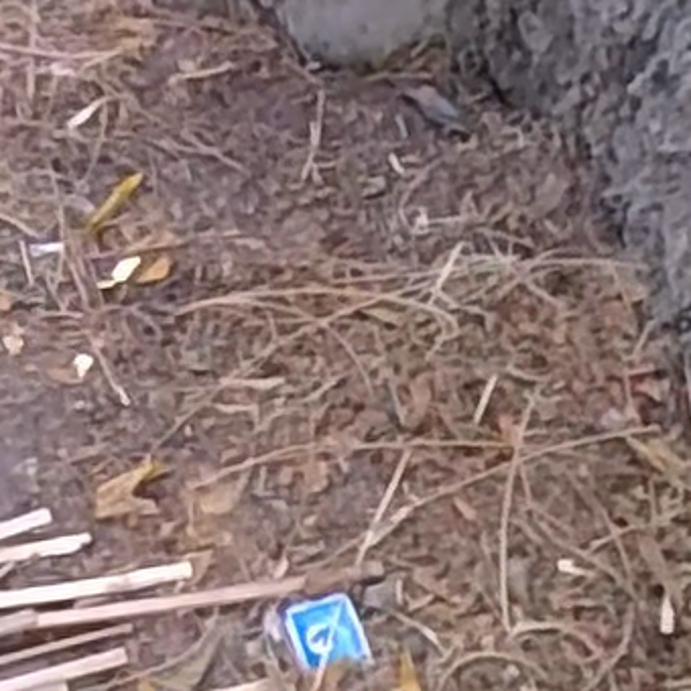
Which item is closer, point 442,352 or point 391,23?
point 442,352

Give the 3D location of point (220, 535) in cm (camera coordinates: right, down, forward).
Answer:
(-10.9, 16.6, 116.4)

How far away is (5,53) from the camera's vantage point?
4.852 ft

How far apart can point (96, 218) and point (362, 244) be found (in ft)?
0.879

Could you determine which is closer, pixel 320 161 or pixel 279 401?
pixel 279 401

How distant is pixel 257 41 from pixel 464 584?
636 mm

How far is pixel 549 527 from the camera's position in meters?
1.196

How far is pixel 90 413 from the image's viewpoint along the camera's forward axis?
1.225m

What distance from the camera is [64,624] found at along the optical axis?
1099 millimetres

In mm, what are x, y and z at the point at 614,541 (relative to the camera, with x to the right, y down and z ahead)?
(233, 172, 1194)

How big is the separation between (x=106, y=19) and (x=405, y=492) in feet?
2.218

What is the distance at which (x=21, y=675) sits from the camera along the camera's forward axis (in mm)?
1064

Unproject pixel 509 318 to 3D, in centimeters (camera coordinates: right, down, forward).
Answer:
(15.3, -2.5, 130.1)

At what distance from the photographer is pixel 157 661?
1094mm

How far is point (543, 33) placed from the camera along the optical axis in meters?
1.407

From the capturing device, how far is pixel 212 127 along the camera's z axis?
1.413 meters

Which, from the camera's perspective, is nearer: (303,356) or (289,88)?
(303,356)

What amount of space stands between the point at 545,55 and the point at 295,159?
0.274m

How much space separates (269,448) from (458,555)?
19.4 cm

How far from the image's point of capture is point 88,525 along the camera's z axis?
3.797ft

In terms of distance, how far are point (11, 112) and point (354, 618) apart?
679 mm
